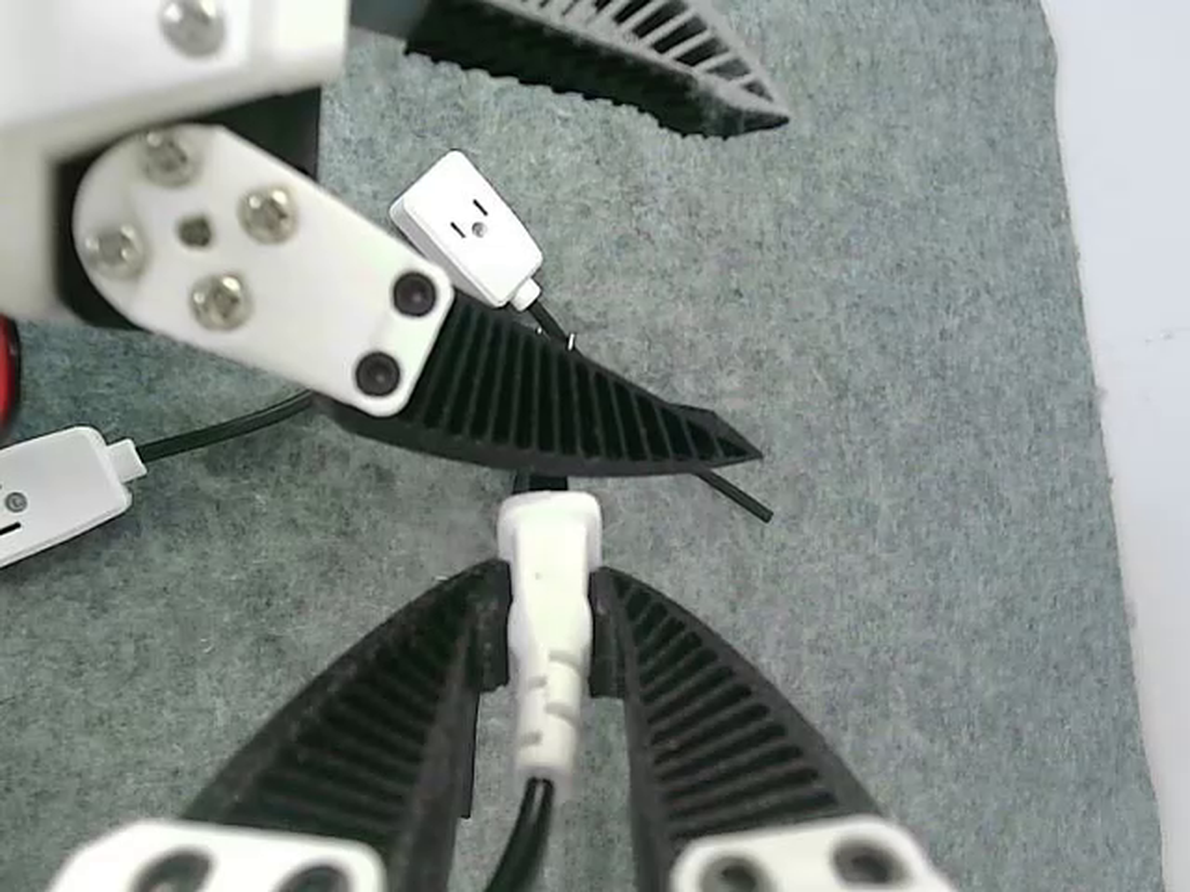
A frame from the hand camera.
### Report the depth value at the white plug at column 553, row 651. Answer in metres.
0.118 m

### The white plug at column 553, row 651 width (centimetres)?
1.2 cm

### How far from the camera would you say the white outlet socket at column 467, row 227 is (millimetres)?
290 mm

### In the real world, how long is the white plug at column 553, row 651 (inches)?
1.7 in

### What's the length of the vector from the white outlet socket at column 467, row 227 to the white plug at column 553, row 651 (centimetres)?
20.5 cm

